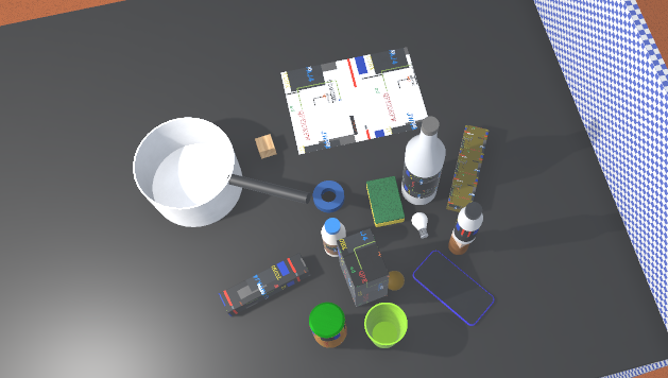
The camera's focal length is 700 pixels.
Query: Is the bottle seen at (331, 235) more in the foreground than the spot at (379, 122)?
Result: yes
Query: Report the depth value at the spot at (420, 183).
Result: The spot at (420, 183) sits about 4 ft away.
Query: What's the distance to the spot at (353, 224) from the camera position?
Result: The camera is 5 ft from the spot at (353, 224).
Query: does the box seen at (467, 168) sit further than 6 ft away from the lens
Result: no
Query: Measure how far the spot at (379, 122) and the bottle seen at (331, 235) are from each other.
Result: Best guess: 1 ft.
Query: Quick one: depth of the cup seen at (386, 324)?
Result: Estimated at 5 ft.
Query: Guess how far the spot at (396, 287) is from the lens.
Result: It's roughly 5 ft from the lens.
